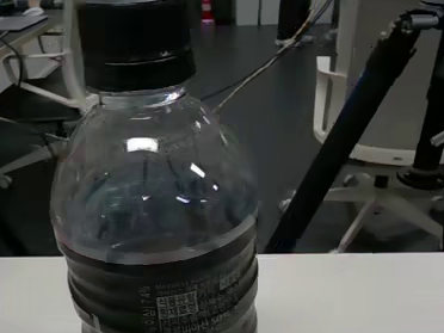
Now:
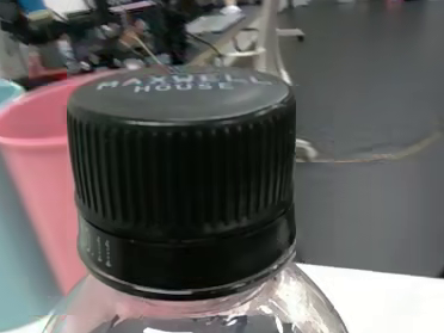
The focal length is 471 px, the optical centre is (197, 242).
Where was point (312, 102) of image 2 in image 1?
hidden
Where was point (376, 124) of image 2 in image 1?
hidden
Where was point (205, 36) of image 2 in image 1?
[1, 34]
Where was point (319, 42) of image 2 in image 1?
hidden
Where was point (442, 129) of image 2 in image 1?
[256, 136]
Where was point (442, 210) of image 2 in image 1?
[262, 211]
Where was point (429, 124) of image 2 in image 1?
[244, 133]
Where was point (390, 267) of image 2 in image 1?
hidden
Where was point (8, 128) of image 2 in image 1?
out of view
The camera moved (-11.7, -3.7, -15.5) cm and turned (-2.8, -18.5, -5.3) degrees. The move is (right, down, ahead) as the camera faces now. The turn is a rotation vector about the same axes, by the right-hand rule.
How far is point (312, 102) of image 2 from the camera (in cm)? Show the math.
In image 1: hidden, so can't triangulate
Depth by eye ≈ 325.0 cm
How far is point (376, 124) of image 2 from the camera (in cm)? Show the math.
In image 1: hidden, so can't triangulate
Depth by eye ≈ 279.0 cm
